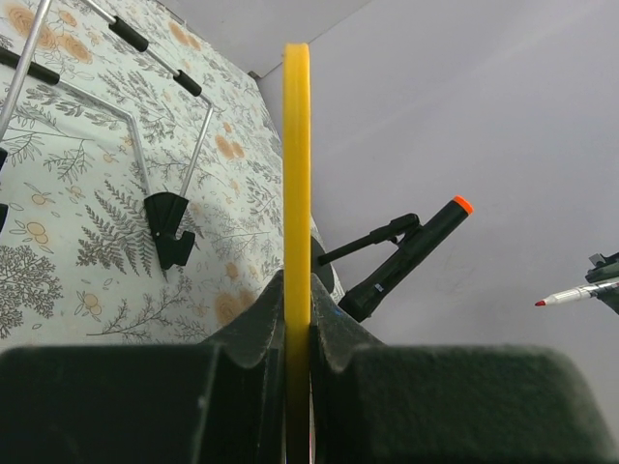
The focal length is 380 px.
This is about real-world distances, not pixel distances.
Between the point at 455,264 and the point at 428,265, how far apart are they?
46 mm

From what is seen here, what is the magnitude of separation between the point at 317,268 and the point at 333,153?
0.970 ft

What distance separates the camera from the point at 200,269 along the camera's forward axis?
386 millimetres

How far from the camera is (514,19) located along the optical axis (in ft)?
2.169

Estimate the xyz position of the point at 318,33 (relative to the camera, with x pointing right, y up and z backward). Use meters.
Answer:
(0.036, 0.436, -0.812)

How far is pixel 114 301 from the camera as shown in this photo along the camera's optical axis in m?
0.282

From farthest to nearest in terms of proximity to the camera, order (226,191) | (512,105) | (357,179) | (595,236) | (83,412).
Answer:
1. (357,179)
2. (512,105)
3. (595,236)
4. (226,191)
5. (83,412)

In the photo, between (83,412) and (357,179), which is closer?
(83,412)

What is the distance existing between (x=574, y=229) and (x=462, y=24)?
418 mm

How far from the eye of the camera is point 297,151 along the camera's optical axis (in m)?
0.087

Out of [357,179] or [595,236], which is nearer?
[595,236]

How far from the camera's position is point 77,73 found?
35.3cm

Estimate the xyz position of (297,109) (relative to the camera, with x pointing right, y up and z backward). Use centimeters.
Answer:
(-0.1, 2.9, -8.7)

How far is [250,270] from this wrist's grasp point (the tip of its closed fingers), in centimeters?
32.7

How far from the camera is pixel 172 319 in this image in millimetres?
324

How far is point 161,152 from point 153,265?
0.475ft

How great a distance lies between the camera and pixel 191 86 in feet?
1.040

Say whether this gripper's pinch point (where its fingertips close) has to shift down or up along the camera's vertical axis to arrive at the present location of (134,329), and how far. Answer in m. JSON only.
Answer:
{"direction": "down", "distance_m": 0.053}

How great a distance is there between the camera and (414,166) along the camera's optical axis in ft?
2.391

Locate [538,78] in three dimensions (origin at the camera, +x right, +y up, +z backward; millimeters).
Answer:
(405, 269, -643)

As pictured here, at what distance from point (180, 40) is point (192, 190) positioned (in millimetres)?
296

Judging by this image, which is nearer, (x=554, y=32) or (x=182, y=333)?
(x=182, y=333)

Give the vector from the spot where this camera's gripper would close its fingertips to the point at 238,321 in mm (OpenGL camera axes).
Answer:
(-15, -4, 54)

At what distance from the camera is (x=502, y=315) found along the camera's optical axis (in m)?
0.659

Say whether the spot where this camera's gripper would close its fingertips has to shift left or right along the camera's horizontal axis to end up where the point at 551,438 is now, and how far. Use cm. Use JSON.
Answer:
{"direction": "right", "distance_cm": 2.1}

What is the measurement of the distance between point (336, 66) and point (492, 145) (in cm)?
35.8

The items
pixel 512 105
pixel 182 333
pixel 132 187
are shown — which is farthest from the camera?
pixel 512 105
